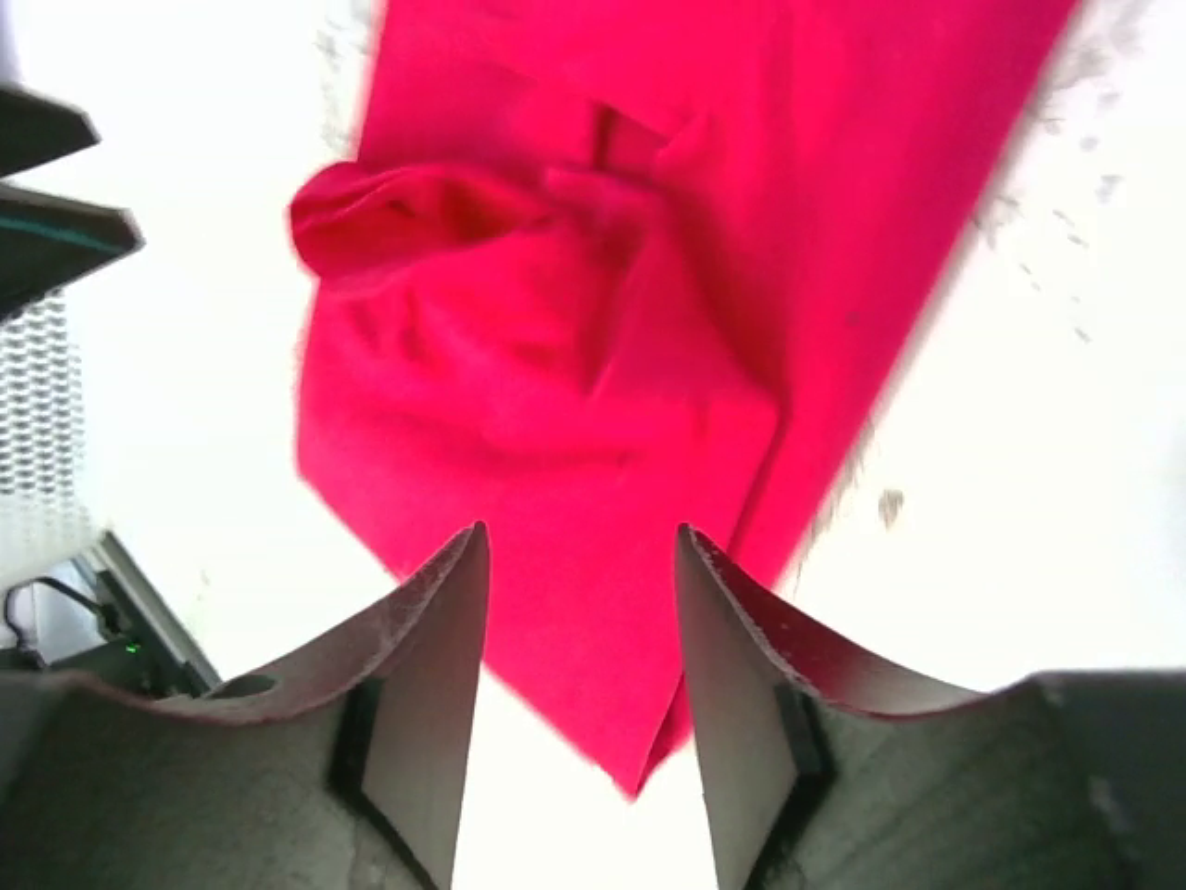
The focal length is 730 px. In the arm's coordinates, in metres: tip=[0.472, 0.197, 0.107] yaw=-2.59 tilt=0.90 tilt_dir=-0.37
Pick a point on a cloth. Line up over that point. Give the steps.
Cloth: pixel (627, 249)
Going straight down, the gripper lands at: (749, 473)
Gap right in the picture ≈ -0.042 m
Gap up in the picture ≈ 0.065 m
Picture right, in the arm's axes = (cos(yaw), sin(yaw)) = (cos(-2.59), sin(-2.59)) = (-0.852, -0.524)
Picture up, in the arm's axes = (-sin(yaw), cos(yaw)) = (0.524, -0.852)
Move = gap right * picture right + gap up * picture up = -0.042 * (-0.852, -0.524) + 0.065 * (0.524, -0.852) = (0.070, -0.033) m
Target = tip + move = (0.472, 0.197) + (0.070, -0.033) = (0.542, 0.164) m
Distance to move = sqrt(0.070^2 + (-0.033)^2) = 0.077 m
Lined up before moving (within 0.02 m)? 0.077 >= 0.02, so no
